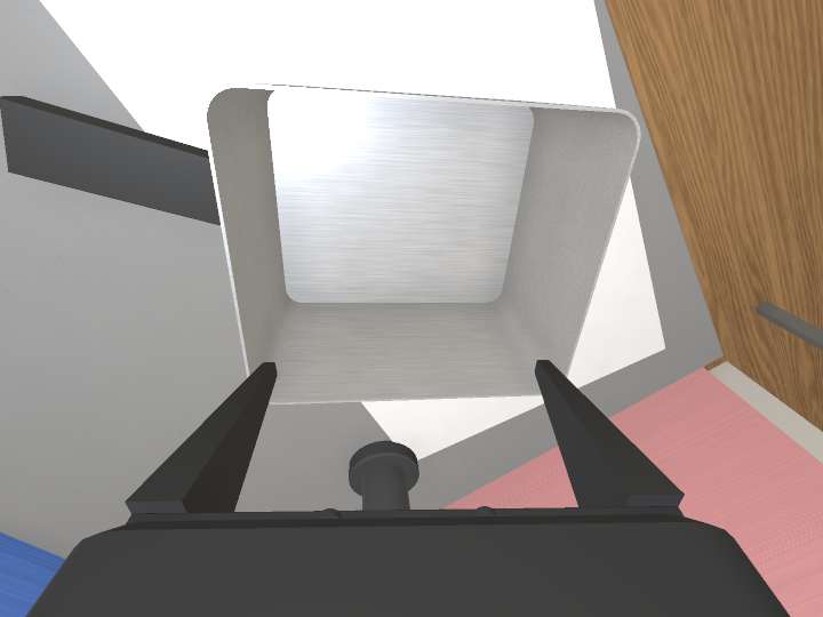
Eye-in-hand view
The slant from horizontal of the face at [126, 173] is 0°.
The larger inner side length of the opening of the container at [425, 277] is 0.22 m.
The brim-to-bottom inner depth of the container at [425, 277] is 0.14 m.
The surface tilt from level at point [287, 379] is 90°.
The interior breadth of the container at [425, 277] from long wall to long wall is 0.19 m.
